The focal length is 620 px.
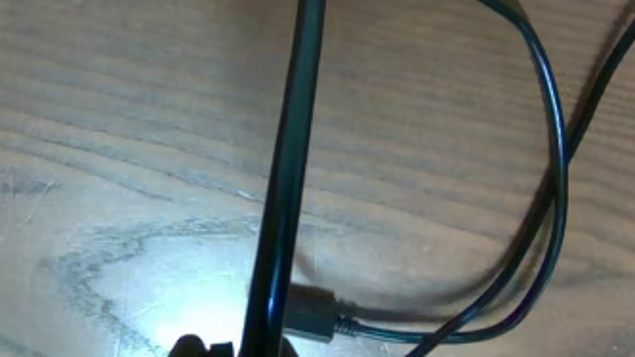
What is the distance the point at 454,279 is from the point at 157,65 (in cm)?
14.0

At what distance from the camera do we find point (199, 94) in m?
0.224

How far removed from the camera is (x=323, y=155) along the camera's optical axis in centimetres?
23.4

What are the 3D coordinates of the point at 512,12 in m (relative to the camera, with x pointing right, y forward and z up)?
(0.069, 0.233, 0.060)

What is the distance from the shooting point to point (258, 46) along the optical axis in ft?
0.733

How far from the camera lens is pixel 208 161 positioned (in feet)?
0.750

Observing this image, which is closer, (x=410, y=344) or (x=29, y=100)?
(x=29, y=100)

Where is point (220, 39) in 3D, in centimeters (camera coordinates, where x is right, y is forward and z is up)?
(-3.6, 22.1, 5.1)

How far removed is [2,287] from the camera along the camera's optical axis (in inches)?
8.90

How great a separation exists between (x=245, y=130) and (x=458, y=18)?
0.088 m

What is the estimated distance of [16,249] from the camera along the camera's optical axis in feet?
0.736

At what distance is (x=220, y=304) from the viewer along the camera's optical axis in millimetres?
239

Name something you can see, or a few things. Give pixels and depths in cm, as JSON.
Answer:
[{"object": "small plug", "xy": [315, 319], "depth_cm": 24.3}]

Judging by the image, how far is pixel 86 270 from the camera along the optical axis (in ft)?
0.753

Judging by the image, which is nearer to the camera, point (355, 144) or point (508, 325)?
point (355, 144)

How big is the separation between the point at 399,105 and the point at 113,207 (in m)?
0.113

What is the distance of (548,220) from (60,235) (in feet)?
0.613
